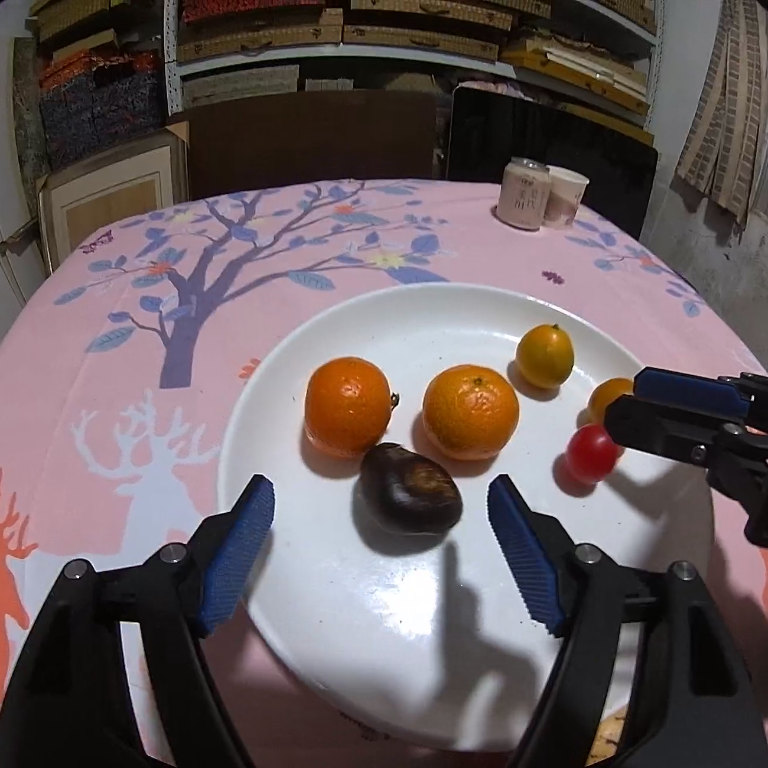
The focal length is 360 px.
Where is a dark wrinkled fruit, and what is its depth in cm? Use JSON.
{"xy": [406, 489], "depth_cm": 13.3}
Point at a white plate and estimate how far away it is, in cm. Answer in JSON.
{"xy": [426, 646], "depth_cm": 11.8}
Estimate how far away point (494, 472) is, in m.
0.177
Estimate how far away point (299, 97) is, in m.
0.863
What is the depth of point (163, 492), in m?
0.159
